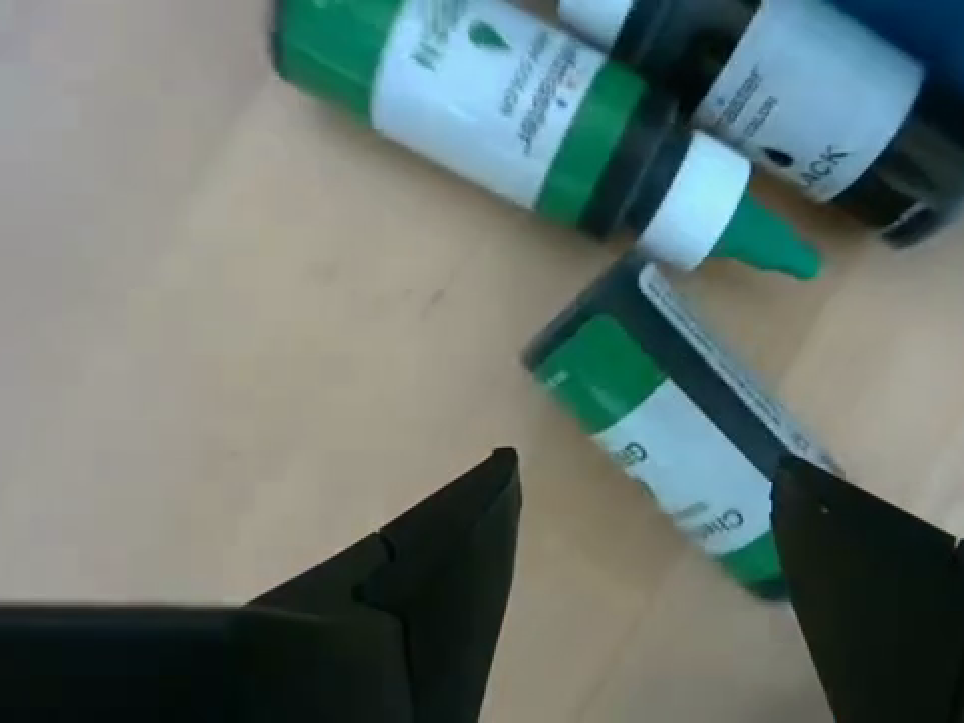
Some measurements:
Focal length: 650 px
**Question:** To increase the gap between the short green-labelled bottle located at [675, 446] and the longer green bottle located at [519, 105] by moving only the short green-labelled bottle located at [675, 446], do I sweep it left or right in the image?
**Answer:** Right.

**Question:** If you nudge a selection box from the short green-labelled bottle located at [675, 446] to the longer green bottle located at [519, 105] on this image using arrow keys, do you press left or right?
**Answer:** Left.

